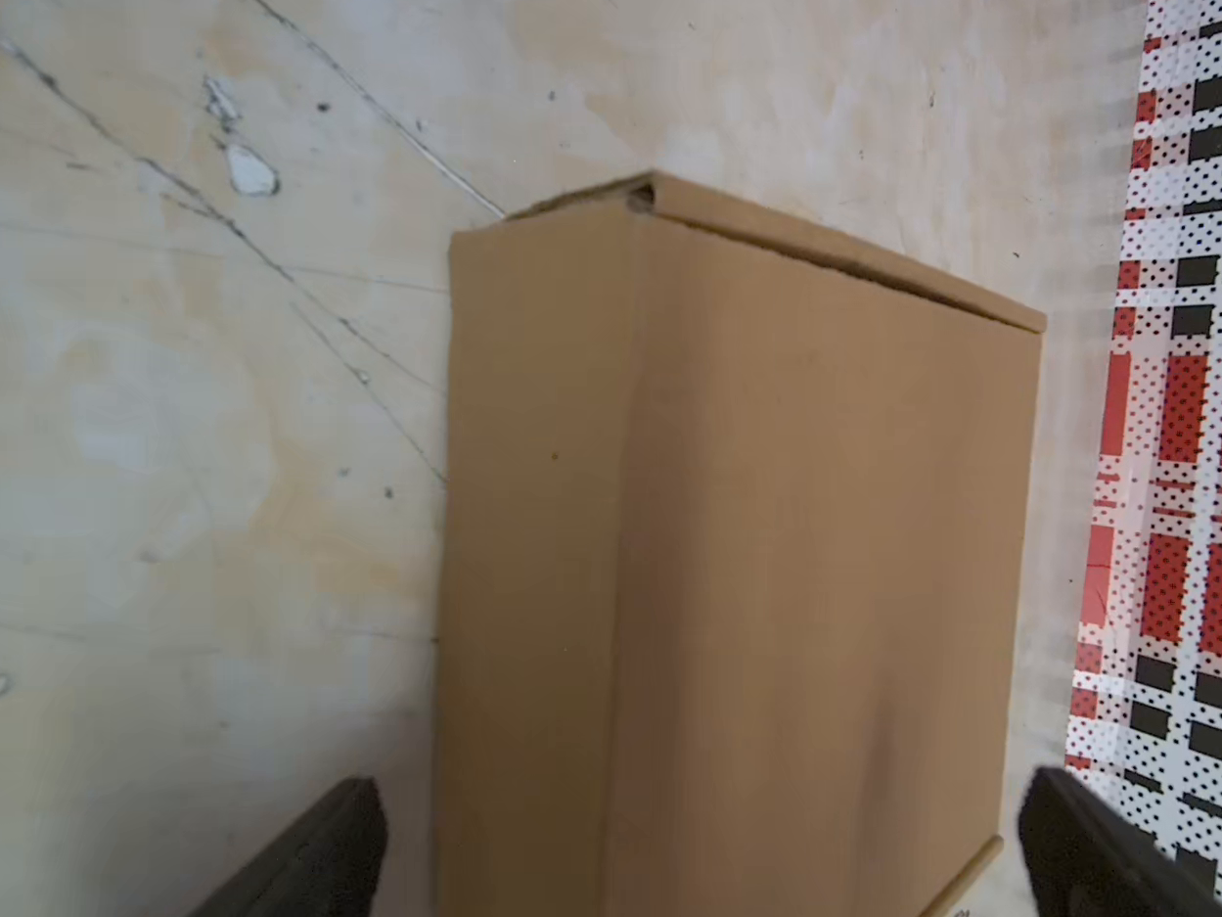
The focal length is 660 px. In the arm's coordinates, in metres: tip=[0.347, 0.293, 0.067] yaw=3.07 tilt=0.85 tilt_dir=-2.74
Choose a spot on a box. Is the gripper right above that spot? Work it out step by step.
Box: at (743, 403)
Where the gripper would land: (660, 803)
Offset right in the picture ≈ 0.017 m
Offset up in the picture ≈ 0.054 m
Picture right, in the arm's axes = (cos(yaw), sin(yaw)) = (cos(3.07), sin(3.07)) = (-0.997, 0.072)
Picture up, in the arm's axes = (-sin(yaw), cos(yaw)) = (-0.072, -0.997)
Move = offset right × picture right + offset up × picture up = 0.017 × (-0.997, 0.072) + 0.054 × (-0.072, -0.997) = (-0.021, -0.053) m
Target = tip + move = (0.347, 0.293) + (-0.021, -0.053) = (0.326, 0.240) m
Distance to move = √((-0.021)² + (-0.053)²) = 0.057 m
Lined up (within 0.02 m)? 0.057 ≥ 0.02, so no
